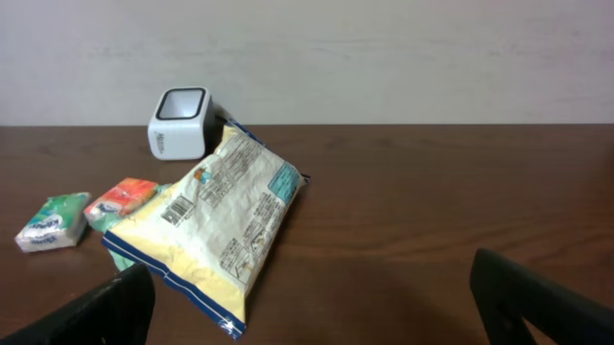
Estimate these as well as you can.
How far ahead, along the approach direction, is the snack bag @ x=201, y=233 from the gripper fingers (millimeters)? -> It's 141 mm.
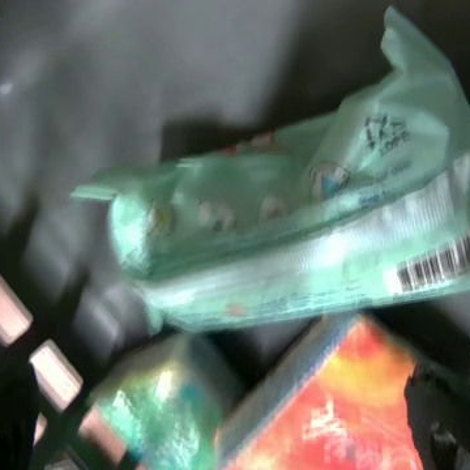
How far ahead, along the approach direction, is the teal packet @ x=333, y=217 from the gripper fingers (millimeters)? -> It's 22 mm.
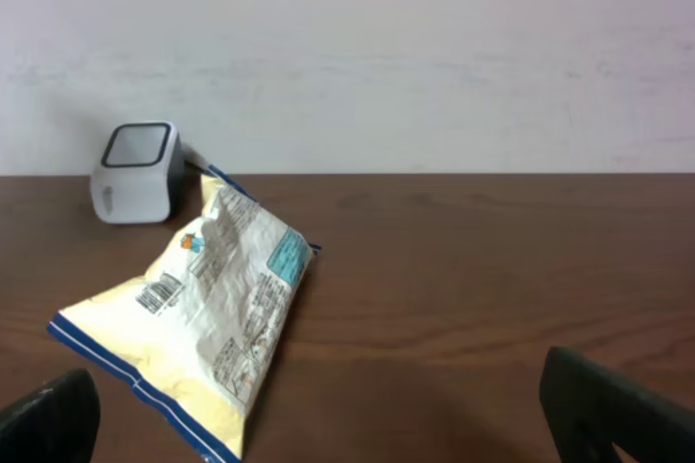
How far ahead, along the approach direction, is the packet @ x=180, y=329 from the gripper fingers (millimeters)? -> It's 144 mm.
